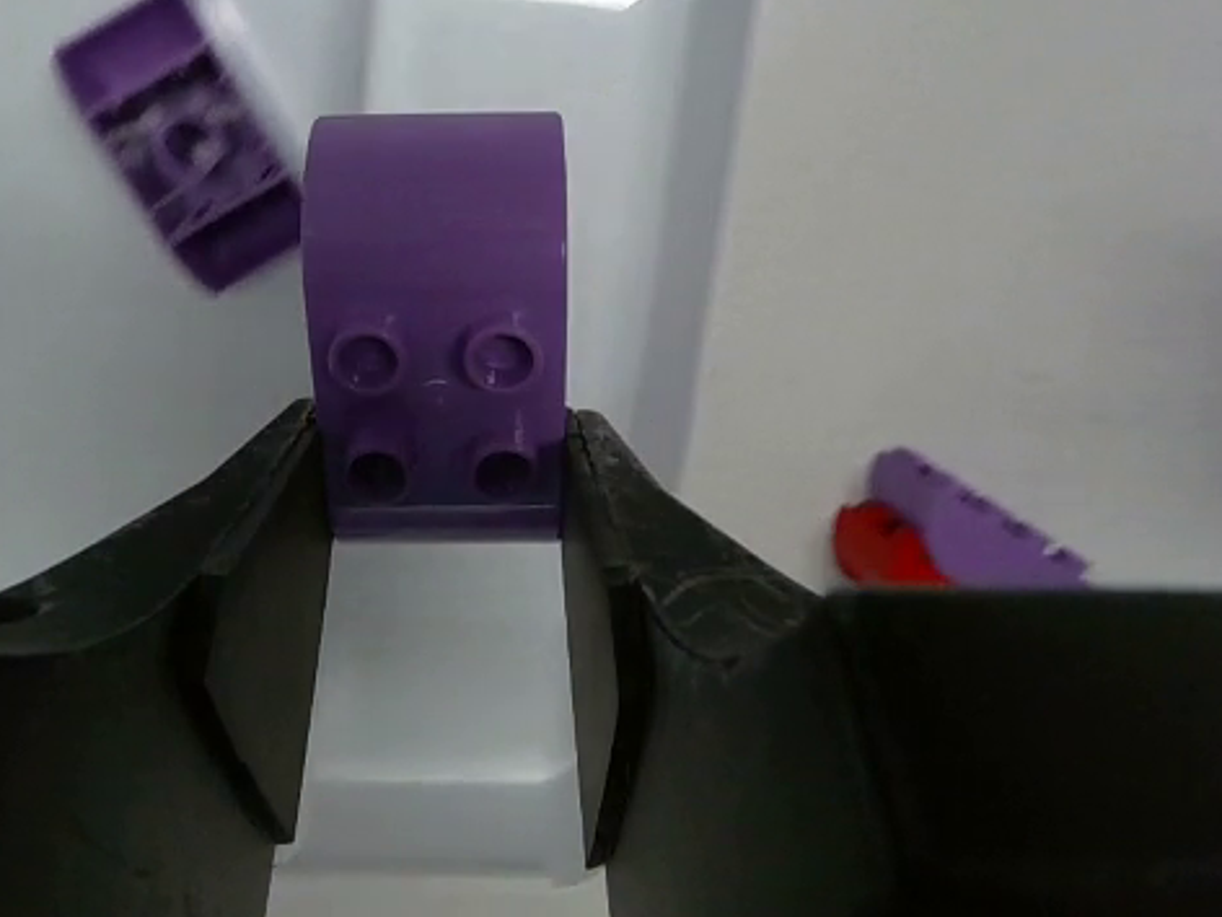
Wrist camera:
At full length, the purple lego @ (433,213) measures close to 5.6 centimetres.
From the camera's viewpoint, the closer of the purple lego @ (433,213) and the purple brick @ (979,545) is the purple lego.
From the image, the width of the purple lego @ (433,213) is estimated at 3.2 centimetres.
